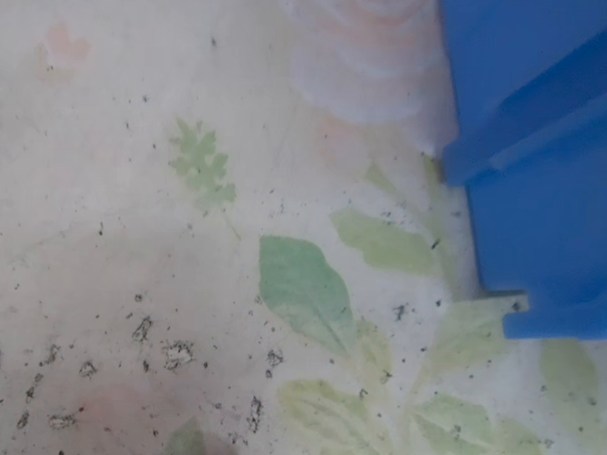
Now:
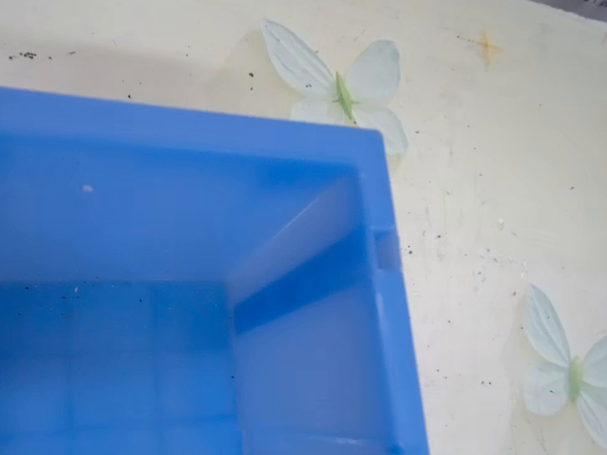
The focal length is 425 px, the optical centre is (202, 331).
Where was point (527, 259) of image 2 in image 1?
out of view
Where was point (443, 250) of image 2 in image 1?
out of view
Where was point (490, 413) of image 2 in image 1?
out of view
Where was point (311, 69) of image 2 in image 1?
out of view
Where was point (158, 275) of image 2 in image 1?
out of view
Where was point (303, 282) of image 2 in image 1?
out of view
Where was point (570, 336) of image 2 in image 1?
out of view
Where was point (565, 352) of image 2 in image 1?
out of view
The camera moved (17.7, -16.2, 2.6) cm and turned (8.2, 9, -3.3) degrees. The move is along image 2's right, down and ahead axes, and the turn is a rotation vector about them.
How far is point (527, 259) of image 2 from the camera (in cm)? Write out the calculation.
Same point in image 1: out of view, so can't triangulate
Estimated depth: about 30.2 cm
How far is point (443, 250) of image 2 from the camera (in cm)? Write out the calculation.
Same point in image 1: out of view, so can't triangulate
Estimated depth: about 28.2 cm
